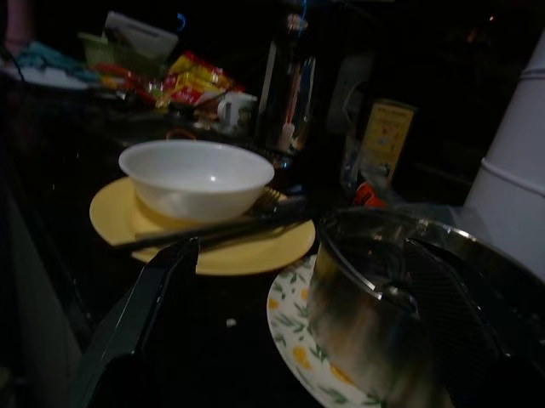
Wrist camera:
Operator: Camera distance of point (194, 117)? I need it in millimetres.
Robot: 635mm.
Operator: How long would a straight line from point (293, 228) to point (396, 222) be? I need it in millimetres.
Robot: 105mm.
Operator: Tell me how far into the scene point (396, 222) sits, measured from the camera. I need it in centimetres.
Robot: 28.5cm.
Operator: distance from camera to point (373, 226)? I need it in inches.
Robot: 11.2in.
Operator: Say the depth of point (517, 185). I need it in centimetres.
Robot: 34.0cm.
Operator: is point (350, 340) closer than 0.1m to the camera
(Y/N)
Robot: N.
